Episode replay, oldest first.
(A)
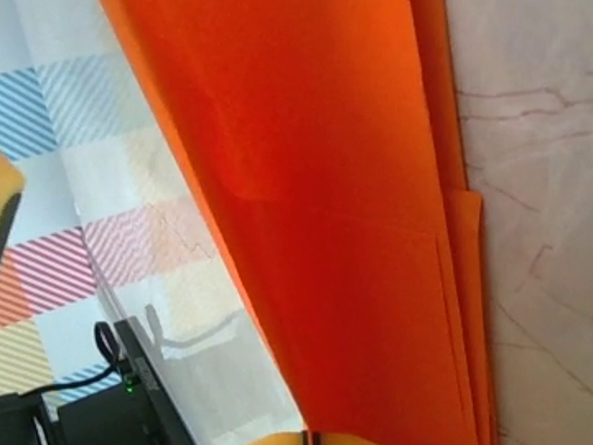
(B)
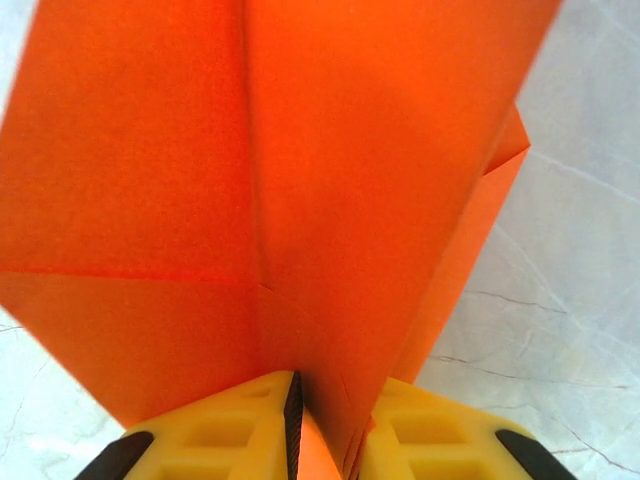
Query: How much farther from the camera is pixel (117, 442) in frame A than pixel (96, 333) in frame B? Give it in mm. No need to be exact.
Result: 334 mm.
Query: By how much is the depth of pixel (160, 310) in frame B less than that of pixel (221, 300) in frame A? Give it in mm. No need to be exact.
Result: 110 mm.
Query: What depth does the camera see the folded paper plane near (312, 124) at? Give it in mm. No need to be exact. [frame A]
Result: Approximately 84 mm.
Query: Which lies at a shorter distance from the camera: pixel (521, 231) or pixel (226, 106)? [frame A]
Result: Pixel (521, 231).
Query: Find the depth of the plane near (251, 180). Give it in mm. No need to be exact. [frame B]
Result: Approximately 82 mm.
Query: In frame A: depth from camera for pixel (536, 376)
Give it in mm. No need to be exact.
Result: Approximately 73 mm.
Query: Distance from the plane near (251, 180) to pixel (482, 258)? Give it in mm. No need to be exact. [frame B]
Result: Approximately 51 mm.
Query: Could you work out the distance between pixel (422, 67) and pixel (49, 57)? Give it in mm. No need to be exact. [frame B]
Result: Approximately 74 mm.
